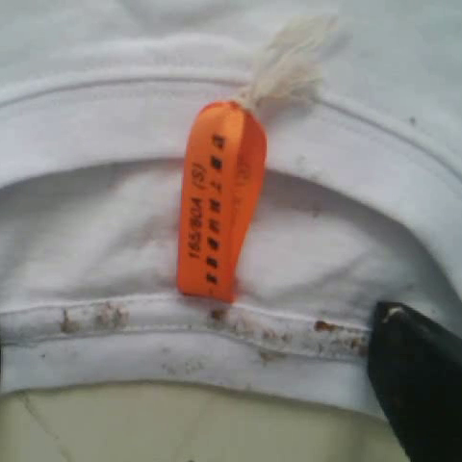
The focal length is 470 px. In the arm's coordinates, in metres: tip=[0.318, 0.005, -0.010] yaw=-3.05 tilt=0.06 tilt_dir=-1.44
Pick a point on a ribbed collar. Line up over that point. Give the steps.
Ribbed collar: pixel (164, 337)
Where the gripper would land: (188, 325)
Offset right in the image ~ -0.007 m
Offset up in the image ~ -0.003 m
Image right, in the arm's axes = (cos(yaw), sin(yaw)) = (cos(-3.05), sin(-3.05)) = (-0.996, -0.091)
Image up, in the arm's axes = (-sin(yaw), cos(yaw)) = (0.091, -0.996)
Move = offset right * image right + offset up * image up = -0.007 * (-0.996, -0.091) + (-0.003) * (0.091, -0.996) = (0.007, 0.004) m
Target = tip + move = (0.318, 0.005) + (0.007, 0.004) = (0.325, 0.009) m
Length of the move = sqrt(0.007**2 + 0.004**2) = 0.008 m
Lined up before moving (within 0.02 m)? 0.008 < 0.02, so yes
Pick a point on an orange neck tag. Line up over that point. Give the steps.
Orange neck tag: pixel (221, 203)
Where the gripper would land: (188, 325)
Offset right in the image ~ 0.006 m
Offset up in the image ~ 0.037 m
Image right, in the arm's axes = (cos(yaw), sin(yaw)) = (cos(-3.05), sin(-3.05)) = (-0.996, -0.091)
Image up, in the arm's axes = (-sin(yaw), cos(yaw)) = (0.091, -0.996)
Move = offset right * image right + offset up * image up = 0.006 * (-0.996, -0.091) + 0.037 * (0.091, -0.996) = (-0.003, -0.037) m
Target = tip + move = (0.318, 0.005) + (-0.003, -0.037) = (0.315, -0.032) m
Length of the move = sqrt((-0.003)**2 + (-0.037)**2) = 0.037 m
Lined up before moving (within 0.02 m)? 0.037 >= 0.02, so no
